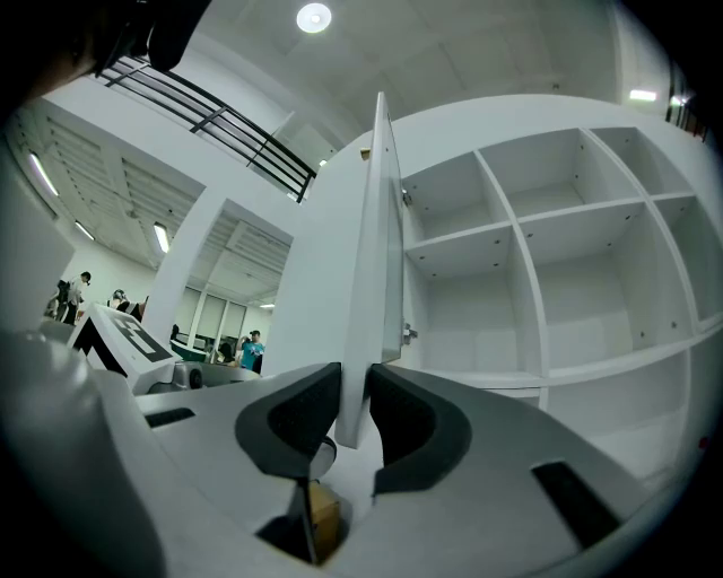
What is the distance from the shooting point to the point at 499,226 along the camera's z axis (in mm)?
309

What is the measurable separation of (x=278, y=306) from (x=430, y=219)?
1.340 meters

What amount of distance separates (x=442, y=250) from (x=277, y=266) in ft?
9.460

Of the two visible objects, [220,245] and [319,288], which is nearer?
[319,288]

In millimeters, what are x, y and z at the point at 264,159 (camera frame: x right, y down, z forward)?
(-1223, -1609, 1743)

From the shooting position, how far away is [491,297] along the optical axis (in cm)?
45.4

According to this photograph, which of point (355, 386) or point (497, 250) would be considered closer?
point (355, 386)

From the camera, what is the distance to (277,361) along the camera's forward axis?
1121 millimetres

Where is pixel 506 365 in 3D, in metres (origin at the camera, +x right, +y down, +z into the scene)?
(0.411, 0.227, 0.364)

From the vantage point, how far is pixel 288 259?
5.319 feet

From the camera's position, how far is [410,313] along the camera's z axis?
41.4 cm

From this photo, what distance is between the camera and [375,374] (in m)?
0.096

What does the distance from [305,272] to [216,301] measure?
5.667 metres

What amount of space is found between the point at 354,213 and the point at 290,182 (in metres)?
1.541

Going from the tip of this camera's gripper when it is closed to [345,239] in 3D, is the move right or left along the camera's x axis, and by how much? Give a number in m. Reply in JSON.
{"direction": "left", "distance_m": 0.091}

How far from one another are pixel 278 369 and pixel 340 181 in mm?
1765

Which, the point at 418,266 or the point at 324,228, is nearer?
the point at 418,266

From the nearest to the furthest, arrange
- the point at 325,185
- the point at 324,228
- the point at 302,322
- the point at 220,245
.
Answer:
the point at 302,322 → the point at 324,228 → the point at 325,185 → the point at 220,245

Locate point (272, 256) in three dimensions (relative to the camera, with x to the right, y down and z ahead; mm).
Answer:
(-1369, -435, 2502)

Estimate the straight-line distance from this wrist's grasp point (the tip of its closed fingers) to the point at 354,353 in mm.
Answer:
8

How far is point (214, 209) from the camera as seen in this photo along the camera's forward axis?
112.3 centimetres

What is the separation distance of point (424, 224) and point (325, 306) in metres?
0.688

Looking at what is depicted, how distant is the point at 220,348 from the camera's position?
457.0cm

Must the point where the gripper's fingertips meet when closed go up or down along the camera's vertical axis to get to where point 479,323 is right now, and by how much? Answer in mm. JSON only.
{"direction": "down", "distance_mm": 67}

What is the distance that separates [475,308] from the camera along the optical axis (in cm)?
47.7

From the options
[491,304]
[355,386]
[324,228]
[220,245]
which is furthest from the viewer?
[220,245]

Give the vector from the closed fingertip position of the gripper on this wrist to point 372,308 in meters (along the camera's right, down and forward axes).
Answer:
(0.016, -0.036, 0.011)
